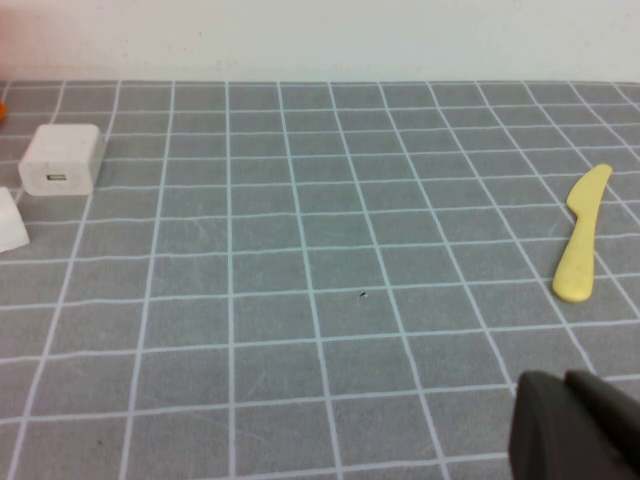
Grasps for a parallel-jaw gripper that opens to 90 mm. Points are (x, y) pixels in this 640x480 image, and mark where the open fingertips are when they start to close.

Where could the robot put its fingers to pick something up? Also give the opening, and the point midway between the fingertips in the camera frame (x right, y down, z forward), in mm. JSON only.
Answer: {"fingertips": [[3, 169], [130, 163]], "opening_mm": 88, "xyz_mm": [-186, -65, 454]}

